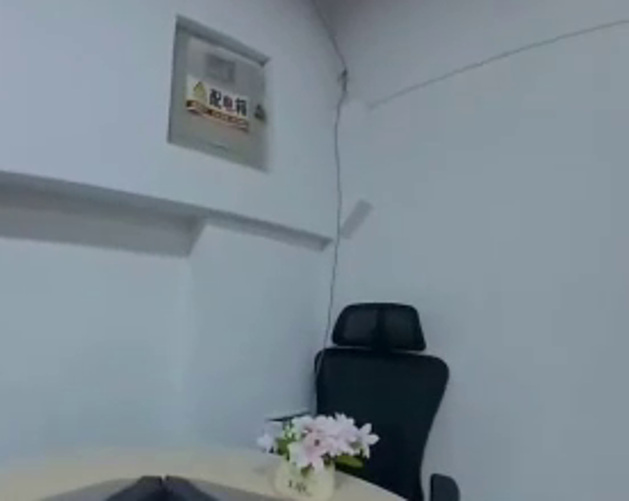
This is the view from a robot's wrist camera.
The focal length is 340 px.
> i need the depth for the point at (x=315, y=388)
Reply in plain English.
Somewhere near 56.8 inches.
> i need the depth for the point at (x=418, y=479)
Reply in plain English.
Somewhere near 46.2 inches.
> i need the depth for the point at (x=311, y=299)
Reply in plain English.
Somewhere near 62.5 inches.
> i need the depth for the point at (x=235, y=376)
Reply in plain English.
Somewhere near 48.5 inches.
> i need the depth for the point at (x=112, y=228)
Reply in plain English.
Somewhere near 39.8 inches.
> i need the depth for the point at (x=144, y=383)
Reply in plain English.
Somewhere near 40.2 inches.
